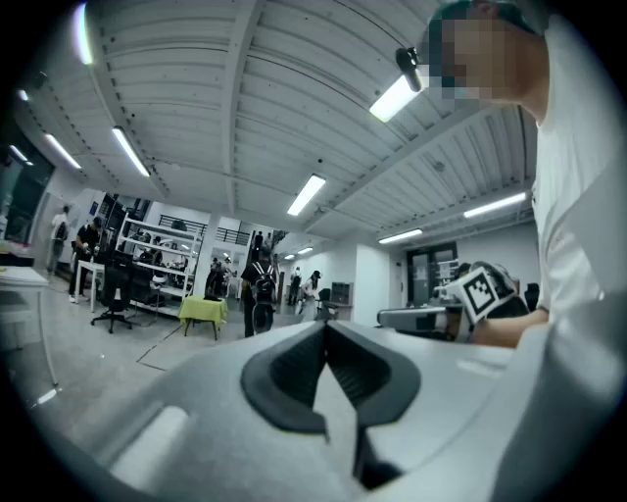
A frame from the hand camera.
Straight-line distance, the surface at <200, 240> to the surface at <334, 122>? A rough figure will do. 13 feet
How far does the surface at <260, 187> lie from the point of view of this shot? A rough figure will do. 10 feet
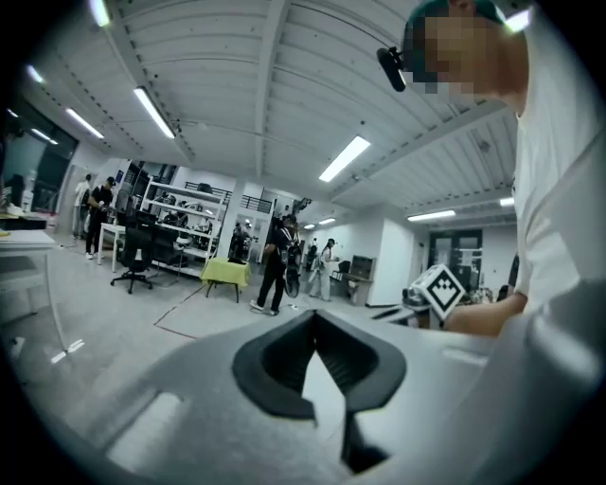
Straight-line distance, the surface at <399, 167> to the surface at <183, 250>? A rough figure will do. 16 feet
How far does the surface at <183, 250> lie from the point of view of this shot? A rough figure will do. 8 feet
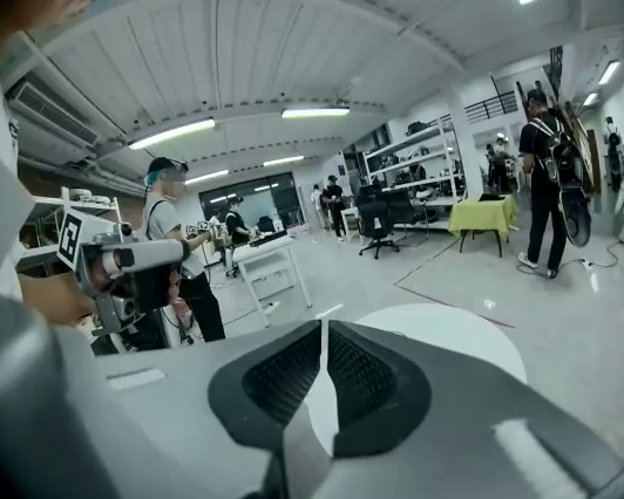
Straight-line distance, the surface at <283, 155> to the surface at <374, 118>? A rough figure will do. 9 feet
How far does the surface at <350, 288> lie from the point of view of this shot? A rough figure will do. 7 feet
